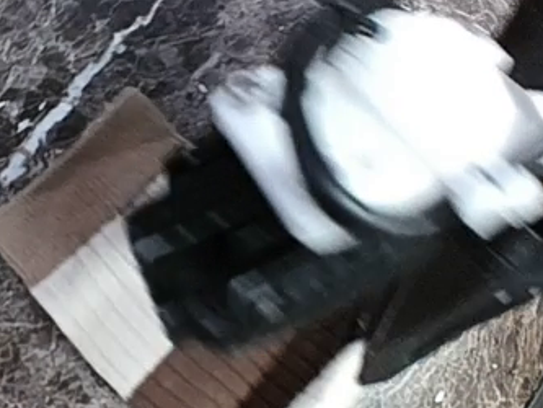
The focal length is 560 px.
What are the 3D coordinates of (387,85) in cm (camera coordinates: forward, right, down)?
(9.2, 2.0, -2.0)

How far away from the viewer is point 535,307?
247mm

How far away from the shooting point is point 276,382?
0.184 meters

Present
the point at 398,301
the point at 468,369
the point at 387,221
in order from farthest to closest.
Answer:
the point at 468,369
the point at 398,301
the point at 387,221

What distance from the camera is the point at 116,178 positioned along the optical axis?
0.616 feet

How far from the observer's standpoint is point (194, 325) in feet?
0.272

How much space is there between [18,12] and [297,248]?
0.564ft

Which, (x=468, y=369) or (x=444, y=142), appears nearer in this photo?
(x=444, y=142)

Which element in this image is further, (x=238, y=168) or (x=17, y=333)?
(x=17, y=333)

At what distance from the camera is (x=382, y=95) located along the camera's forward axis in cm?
9.1

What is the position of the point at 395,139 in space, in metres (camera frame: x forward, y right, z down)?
(0.086, 0.019, -0.010)

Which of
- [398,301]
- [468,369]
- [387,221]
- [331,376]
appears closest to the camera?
[387,221]

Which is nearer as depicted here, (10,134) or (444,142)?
(444,142)

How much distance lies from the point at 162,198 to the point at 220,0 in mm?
168

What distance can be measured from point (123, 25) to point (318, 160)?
0.515 feet

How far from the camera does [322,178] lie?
81 mm

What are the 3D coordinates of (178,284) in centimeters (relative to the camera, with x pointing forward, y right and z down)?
(8.1, -1.3, 1.2)

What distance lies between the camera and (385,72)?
95 mm

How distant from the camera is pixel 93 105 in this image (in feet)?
0.641

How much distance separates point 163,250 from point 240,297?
13 millimetres

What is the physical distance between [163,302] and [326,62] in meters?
0.049

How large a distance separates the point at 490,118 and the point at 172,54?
15.2 centimetres

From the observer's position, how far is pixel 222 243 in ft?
0.268
